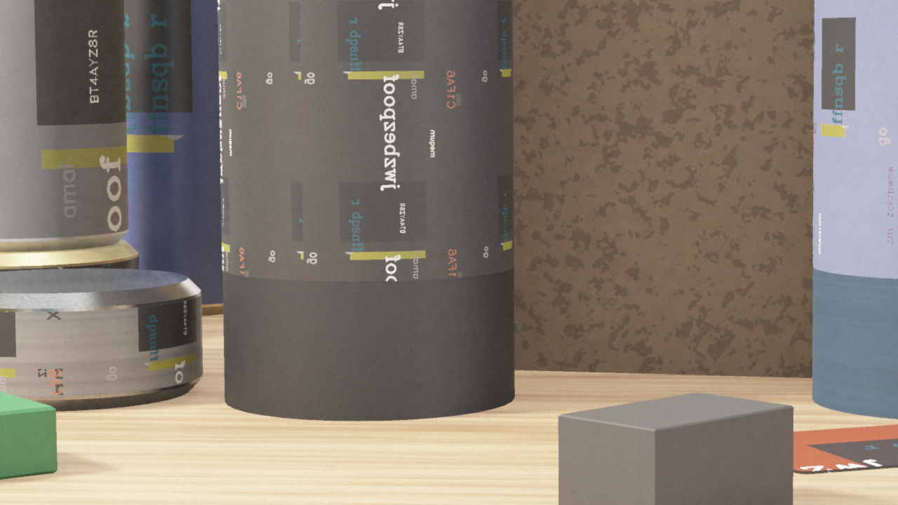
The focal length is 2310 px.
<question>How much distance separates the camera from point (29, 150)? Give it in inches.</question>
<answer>31.9 in.</answer>
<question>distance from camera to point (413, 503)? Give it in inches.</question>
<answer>21.2 in.</answer>
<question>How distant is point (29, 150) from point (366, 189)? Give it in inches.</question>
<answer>7.9 in.</answer>
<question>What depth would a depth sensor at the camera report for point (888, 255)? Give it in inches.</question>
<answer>25.6 in.</answer>
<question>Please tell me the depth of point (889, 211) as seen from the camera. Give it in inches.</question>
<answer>25.6 in.</answer>
